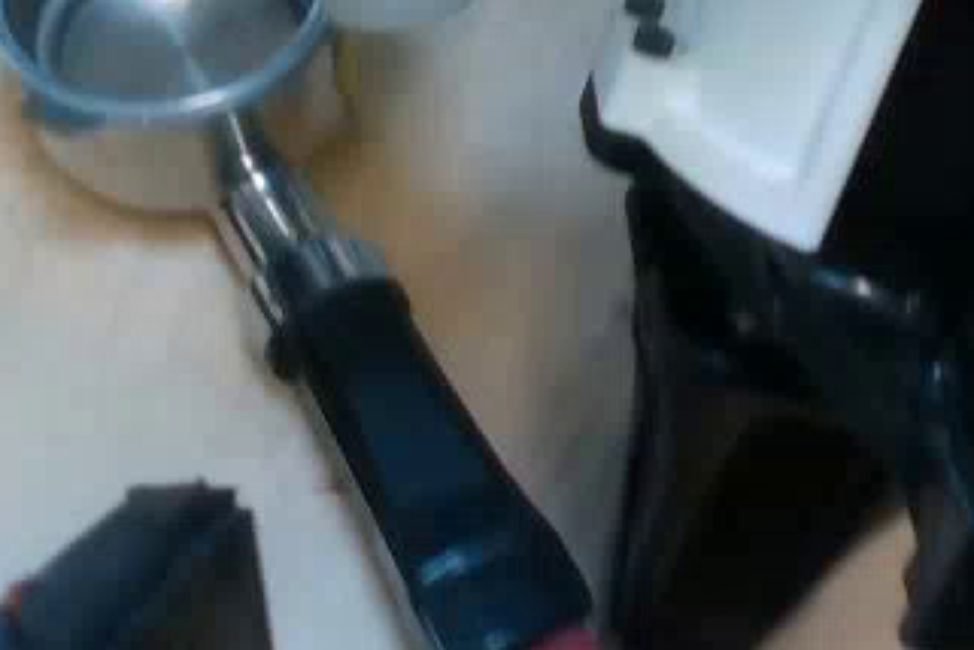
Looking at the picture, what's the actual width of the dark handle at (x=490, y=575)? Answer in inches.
around 0.8 inches
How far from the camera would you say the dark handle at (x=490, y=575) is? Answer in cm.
around 28.4 centimetres
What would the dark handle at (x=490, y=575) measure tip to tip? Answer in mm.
around 69 millimetres
